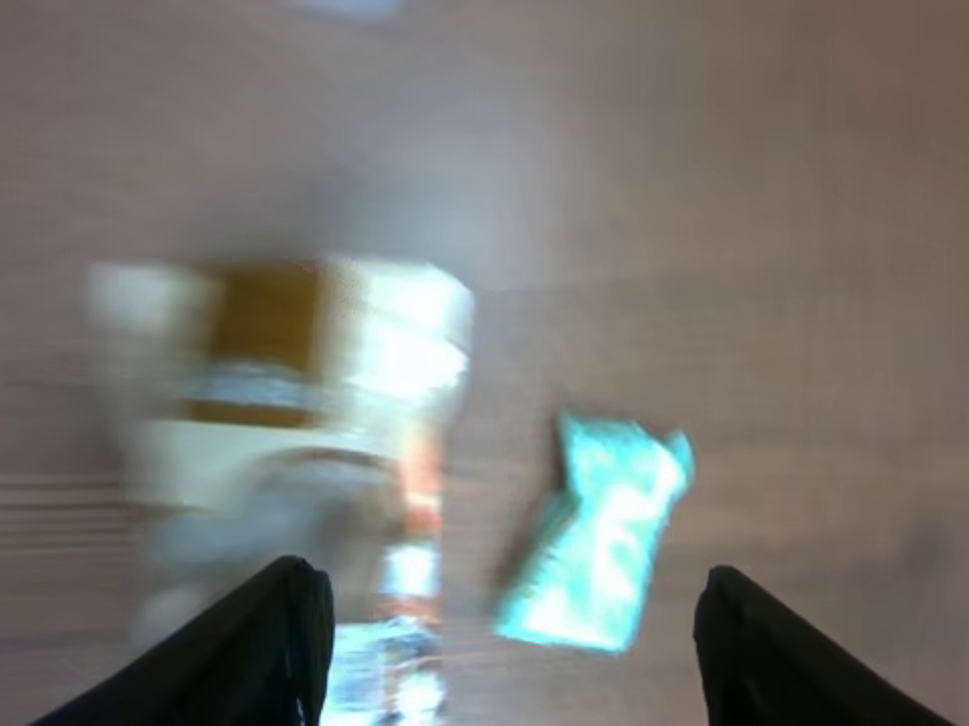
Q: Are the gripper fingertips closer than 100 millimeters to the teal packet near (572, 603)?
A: no
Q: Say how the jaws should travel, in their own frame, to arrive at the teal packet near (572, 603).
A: right 32 millimeters / down 188 millimeters / forward 180 millimeters
